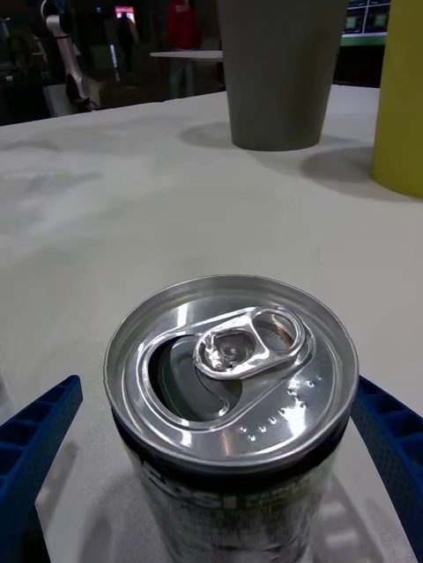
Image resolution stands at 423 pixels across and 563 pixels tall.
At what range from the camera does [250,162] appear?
51.8 centimetres

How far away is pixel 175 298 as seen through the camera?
0.09 m

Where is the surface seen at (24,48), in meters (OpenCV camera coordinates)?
(-1.900, -2.440, 3.541)

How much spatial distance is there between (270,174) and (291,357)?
436mm

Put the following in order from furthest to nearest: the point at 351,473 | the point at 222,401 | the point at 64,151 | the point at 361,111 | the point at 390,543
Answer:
1. the point at 361,111
2. the point at 64,151
3. the point at 351,473
4. the point at 390,543
5. the point at 222,401

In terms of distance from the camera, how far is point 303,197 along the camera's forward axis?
0.40 meters

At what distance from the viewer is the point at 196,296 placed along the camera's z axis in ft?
0.29

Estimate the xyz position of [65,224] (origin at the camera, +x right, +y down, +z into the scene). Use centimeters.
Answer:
(-15.2, -6.3, 36.9)

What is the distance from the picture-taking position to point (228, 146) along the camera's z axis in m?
0.60

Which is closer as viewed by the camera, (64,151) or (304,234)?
(304,234)

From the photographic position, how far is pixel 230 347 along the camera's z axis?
0.244 feet

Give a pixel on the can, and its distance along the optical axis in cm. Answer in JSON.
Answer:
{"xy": [231, 399], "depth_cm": 6.6}

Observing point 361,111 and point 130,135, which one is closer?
point 130,135

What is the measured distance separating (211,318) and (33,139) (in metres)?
0.81

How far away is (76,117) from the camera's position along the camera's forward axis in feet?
3.01

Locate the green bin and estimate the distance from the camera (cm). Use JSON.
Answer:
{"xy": [400, 97], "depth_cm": 35.8}

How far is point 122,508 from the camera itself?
140mm

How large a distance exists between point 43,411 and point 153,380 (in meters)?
0.07

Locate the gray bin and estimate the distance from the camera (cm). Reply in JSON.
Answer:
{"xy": [280, 71], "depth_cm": 48.6}

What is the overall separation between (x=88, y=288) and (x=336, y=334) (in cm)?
23.1
